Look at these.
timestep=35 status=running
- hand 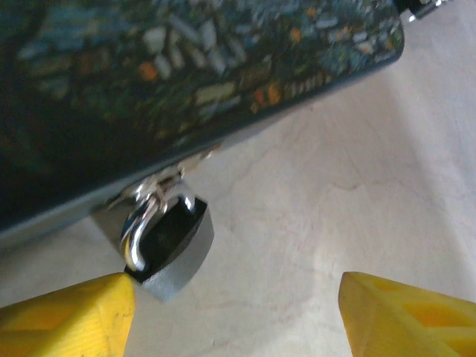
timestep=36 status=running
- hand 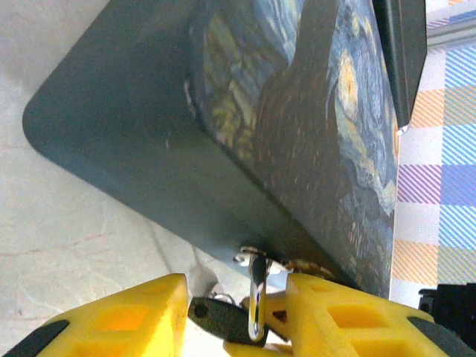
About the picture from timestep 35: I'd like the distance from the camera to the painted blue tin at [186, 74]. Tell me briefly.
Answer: The depth is 47 mm.
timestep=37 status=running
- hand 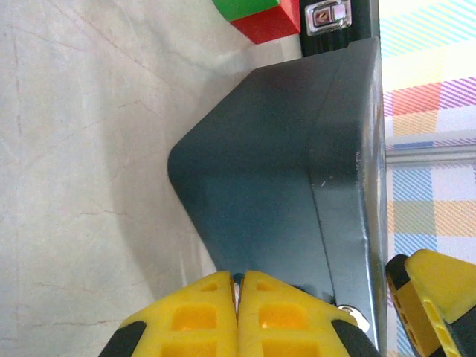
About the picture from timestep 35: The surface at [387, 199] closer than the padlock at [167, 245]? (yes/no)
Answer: no
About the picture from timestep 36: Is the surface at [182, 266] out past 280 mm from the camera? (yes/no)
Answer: no
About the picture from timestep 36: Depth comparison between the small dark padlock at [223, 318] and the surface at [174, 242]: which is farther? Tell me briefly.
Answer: The more distant is the surface at [174, 242].
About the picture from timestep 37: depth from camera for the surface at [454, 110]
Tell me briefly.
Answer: Estimated at 615 mm.
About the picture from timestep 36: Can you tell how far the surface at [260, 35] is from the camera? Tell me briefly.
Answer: Around 60 mm.
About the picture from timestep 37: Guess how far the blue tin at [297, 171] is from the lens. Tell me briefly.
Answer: Roughly 90 mm from the viewpoint.
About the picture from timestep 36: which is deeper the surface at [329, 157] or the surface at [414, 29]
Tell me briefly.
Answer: The surface at [414, 29] is deeper.
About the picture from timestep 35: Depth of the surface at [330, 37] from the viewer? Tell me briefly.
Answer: Its depth is about 68 mm.
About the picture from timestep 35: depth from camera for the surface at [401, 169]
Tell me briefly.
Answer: Approximately 208 mm.
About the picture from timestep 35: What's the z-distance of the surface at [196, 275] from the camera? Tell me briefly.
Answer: Its depth is about 117 mm.
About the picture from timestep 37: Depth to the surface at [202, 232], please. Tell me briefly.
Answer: I'd estimate 134 mm.
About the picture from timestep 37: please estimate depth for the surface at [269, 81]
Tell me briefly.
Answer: It's roughly 157 mm from the lens.
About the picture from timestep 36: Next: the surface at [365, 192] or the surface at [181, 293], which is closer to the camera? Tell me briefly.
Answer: Closer: the surface at [181, 293]
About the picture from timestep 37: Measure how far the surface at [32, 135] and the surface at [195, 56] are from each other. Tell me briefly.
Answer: Somewhere around 87 mm.
